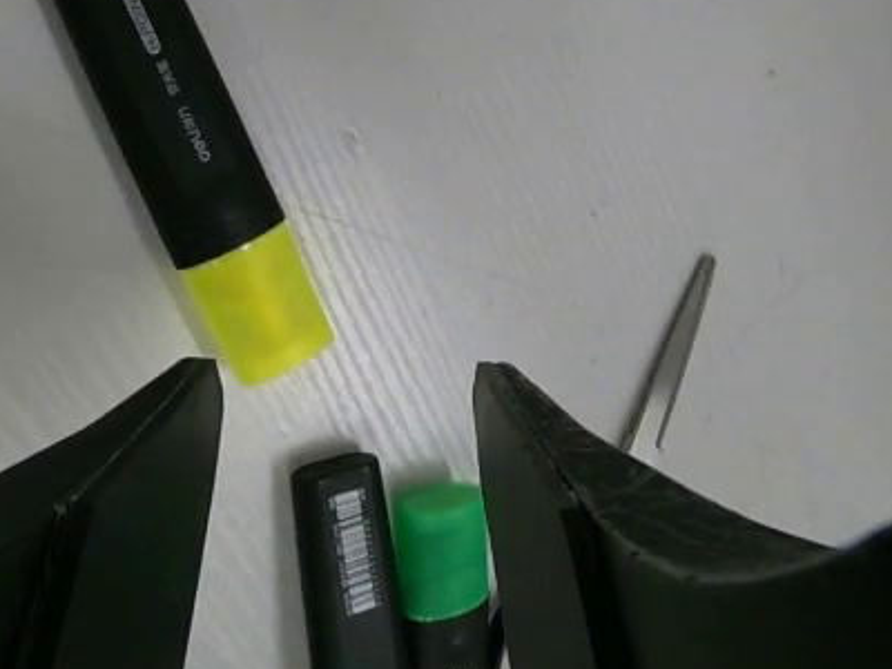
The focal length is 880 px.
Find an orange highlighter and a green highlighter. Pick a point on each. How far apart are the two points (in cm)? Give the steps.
Orange highlighter: at (360, 654), depth ≈ 22.3 cm
Green highlighter: at (440, 520), depth ≈ 22.9 cm
Gap in the image plane ≈ 3.9 cm
Depth gap = 22.9 - 22.3 = 0.6 cm
Total distance = sqrt(gap in the image plane^2 + depth gap^2) = sqrt(3.9^2 + 0.6^2) = 3.9 cm
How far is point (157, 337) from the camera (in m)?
0.201
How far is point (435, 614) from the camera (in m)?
0.234
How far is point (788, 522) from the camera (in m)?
0.320
